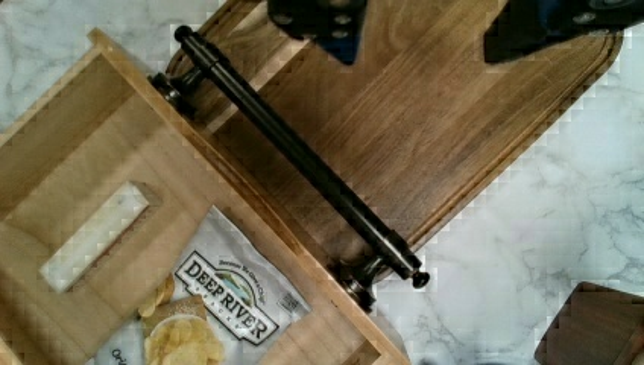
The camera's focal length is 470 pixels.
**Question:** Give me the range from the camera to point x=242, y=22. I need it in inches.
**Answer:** It's about 19.0 inches away.

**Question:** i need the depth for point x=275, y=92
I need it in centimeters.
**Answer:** Depth: 47.4 centimeters.

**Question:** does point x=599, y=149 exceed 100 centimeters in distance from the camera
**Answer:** no

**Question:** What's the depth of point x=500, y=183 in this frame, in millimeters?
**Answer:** Maybe 459 millimeters.

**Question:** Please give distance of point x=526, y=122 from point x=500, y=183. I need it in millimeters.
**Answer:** I get 63 millimeters.

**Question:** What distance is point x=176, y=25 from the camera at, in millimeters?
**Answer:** It's 490 millimeters away.

